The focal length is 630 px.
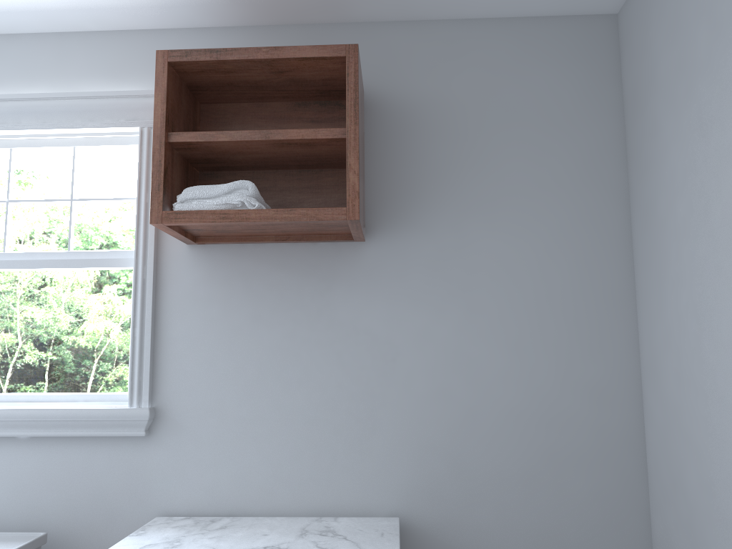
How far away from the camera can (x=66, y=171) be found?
1461 centimetres

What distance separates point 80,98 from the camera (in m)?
2.35

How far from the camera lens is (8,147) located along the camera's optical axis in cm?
246

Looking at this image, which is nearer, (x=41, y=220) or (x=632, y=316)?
(x=632, y=316)

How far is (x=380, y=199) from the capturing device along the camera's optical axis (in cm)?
229

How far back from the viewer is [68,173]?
14619 mm

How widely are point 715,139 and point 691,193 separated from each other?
0.18m

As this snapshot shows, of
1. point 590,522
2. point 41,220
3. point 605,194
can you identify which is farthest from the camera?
point 41,220

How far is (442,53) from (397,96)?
23 cm

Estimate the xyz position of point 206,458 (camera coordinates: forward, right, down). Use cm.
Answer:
(220, -55, 64)

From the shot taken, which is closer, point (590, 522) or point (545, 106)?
point (590, 522)

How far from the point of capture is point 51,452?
7.30ft

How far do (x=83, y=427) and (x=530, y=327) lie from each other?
159 centimetres

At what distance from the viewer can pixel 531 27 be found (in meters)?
2.35

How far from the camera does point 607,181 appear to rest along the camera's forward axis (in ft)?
7.42

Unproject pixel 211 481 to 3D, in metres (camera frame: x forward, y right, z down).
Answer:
(2.18, -0.53, 0.71)

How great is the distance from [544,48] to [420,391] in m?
1.33

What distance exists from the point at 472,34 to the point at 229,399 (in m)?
1.60

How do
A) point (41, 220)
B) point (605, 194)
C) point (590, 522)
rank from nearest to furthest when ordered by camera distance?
point (590, 522) → point (605, 194) → point (41, 220)

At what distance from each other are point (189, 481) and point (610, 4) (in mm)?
2253

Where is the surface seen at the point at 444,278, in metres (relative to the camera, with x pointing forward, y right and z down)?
(2.24, 0.28, 0.01)

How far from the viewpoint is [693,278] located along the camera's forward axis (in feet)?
5.84
